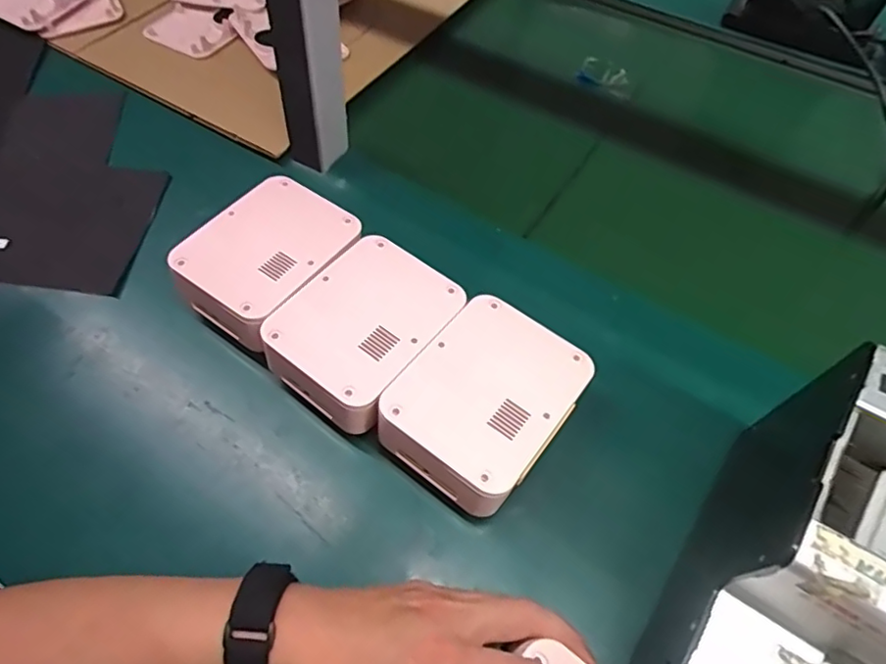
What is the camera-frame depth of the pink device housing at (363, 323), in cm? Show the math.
Opposite edges: (409, 253), (301, 397)
Physical span across the view ≈ 13.3 cm
Apparent span = √((409 - 301)² + (397 - 253)²) = 180 px
Focal length ≈ 590 px
Depth = focal length · physical span / apparent span = 590 · 13.3 / 180 = 43.6 cm
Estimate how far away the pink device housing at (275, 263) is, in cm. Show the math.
Opposite edges: (312, 190), (205, 318)
Physical span across the view ≈ 13.3 cm
Apparent span = √((312 - 205)² + (318 - 190)²) = 167 px
Depth = focal length · physical span / apparent span = 590 · 13.3 / 167 = 47.0 cm
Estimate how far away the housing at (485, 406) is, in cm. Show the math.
Opposite edges: (541, 324), (421, 476)
Physical span across the view ≈ 13.3 cm
Apparent span = √((541 - 421)² + (476 - 324)²) = 194 px
Depth = focal length · physical span / apparent span = 590 · 13.3 / 194 = 40.4 cm
